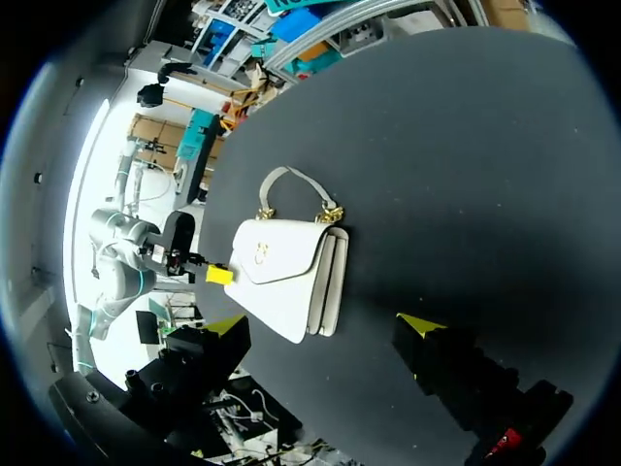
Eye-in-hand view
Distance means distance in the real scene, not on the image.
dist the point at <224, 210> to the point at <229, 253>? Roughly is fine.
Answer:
roughly 15 cm
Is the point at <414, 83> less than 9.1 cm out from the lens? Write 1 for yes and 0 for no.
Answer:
0
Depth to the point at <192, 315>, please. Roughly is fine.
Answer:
roughly 206 cm
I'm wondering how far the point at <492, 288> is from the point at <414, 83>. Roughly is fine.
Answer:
roughly 26 cm
